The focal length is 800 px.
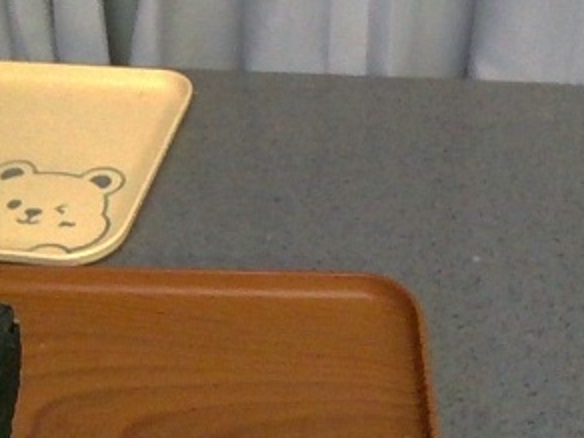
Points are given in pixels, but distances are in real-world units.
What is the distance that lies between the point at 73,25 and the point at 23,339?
32.5 centimetres

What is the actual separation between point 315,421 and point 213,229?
6.22 inches

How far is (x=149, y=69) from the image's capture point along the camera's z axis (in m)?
0.638

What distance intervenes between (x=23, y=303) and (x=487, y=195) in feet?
0.970

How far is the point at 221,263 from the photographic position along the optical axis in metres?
0.475

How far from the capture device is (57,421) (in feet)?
1.263

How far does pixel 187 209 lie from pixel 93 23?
0.753 feet

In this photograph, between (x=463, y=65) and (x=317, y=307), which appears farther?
(x=463, y=65)

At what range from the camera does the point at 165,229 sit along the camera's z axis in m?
0.501

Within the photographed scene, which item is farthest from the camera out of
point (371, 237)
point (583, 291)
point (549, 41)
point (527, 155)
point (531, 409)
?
point (549, 41)

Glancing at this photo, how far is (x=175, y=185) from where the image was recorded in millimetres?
537

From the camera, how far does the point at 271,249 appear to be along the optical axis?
0.484 meters

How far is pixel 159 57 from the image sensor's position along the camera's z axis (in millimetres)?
671

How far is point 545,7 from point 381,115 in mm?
146

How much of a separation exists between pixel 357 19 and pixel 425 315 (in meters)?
0.277

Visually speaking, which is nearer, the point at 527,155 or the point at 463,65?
the point at 527,155

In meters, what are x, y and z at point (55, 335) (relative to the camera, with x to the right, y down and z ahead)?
(-0.126, 0.061, 0.430)

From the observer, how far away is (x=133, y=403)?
1.289 feet

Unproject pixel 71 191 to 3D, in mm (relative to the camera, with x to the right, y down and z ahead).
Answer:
(-147, -19, 530)

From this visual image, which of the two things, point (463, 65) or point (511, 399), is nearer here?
point (511, 399)

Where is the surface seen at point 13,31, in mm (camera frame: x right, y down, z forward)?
(-238, -160, 664)

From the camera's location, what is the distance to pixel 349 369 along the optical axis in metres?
0.409

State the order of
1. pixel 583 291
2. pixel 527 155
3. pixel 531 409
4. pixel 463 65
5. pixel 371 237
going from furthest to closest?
pixel 463 65 > pixel 527 155 > pixel 371 237 > pixel 583 291 > pixel 531 409
